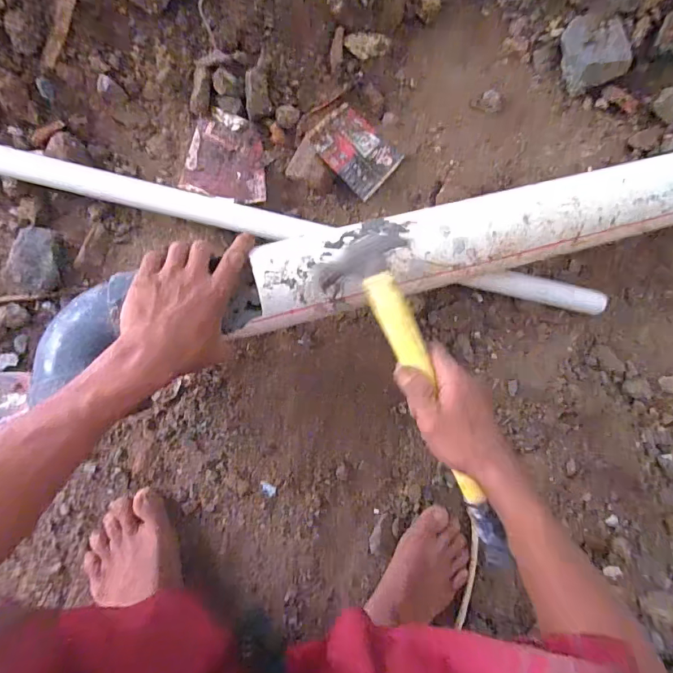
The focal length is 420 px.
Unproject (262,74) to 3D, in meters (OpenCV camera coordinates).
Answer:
(-0.091, -0.325, 0.509)

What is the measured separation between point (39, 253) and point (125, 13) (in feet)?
0.955

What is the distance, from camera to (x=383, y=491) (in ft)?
1.793

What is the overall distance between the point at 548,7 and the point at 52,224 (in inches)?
29.05

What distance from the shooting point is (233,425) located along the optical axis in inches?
21.06

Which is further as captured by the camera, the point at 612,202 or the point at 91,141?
the point at 91,141

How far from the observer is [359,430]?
54.9 centimetres

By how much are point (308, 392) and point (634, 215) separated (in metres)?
0.444

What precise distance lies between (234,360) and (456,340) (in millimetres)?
288

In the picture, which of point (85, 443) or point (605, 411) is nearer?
point (85, 443)

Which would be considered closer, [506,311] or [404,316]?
[404,316]

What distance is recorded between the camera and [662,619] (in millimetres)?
515

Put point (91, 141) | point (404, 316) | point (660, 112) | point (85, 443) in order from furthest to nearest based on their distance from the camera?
point (660, 112) > point (91, 141) > point (404, 316) > point (85, 443)

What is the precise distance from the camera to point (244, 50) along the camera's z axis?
0.498 m

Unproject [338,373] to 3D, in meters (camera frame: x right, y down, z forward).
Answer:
(0.003, 0.047, 0.545)

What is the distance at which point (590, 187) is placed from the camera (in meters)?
0.451

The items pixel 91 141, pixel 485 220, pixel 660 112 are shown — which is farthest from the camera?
pixel 660 112

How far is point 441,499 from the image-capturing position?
1.781 feet

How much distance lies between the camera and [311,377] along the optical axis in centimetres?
54.3

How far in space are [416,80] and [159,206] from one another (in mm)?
390

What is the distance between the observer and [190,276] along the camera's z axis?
1.250 feet

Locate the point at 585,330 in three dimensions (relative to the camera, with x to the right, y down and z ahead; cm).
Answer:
(33.9, -0.9, 55.3)

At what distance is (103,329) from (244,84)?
1.124 ft
